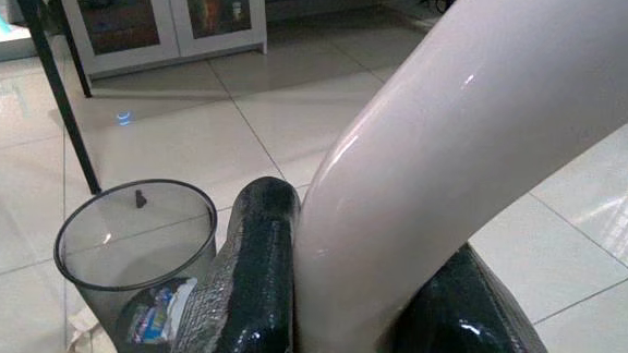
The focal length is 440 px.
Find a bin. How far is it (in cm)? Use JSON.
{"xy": [139, 241], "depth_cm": 80.6}
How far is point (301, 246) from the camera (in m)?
0.064
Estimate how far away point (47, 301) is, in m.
0.827
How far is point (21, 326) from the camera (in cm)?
79.0
